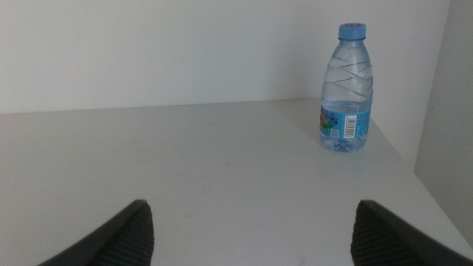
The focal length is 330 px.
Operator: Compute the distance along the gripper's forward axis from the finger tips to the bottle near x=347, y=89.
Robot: 31.6cm
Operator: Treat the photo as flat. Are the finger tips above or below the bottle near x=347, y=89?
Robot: below
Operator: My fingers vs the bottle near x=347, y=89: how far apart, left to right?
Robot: 13.2cm right
